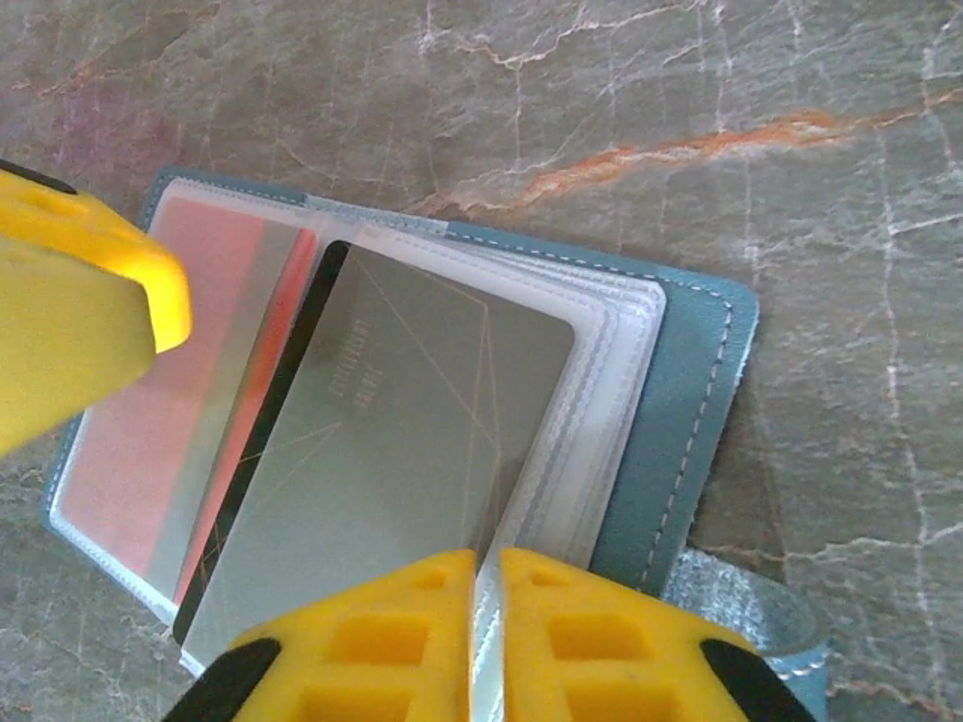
Measured from the fingertips, the red card at column 158, row 406 is 96mm away.
The lateral offset of the grey card at column 391, row 452 from the gripper fingertips is 18mm to the left.
Looking through the wrist camera, the vertical separation between the gripper's forward line and the grey card at column 391, row 452 is 10mm up.
Only counting the approach direction, the grey card at column 391, row 452 is forward of the fingertip plane by 20mm.
